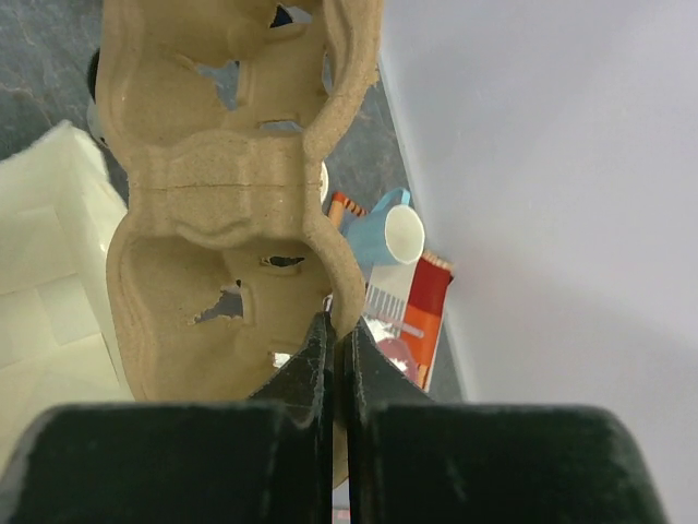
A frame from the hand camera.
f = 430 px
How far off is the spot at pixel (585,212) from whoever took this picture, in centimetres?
about 61.8 cm

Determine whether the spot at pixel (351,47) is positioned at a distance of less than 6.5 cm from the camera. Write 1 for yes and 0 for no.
0

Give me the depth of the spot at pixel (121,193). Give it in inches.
about 18.6 in

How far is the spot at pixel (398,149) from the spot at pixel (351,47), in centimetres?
about 68.2 cm

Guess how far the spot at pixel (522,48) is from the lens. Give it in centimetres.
about 61.2 cm

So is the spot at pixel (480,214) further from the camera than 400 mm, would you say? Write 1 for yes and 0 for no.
1

